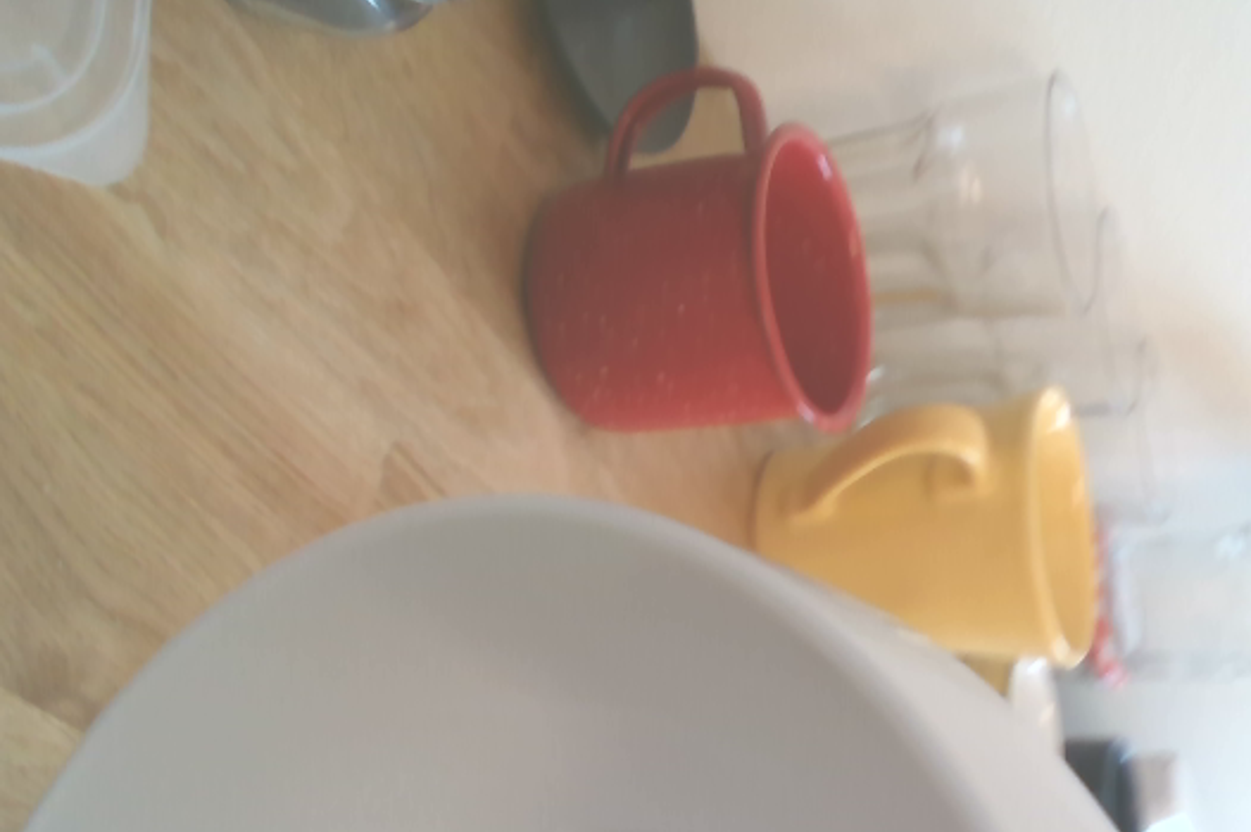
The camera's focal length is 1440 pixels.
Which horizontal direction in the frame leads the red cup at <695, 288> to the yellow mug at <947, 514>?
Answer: right
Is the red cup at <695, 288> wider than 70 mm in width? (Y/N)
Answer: Y
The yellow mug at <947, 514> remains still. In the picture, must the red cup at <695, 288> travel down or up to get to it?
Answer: down
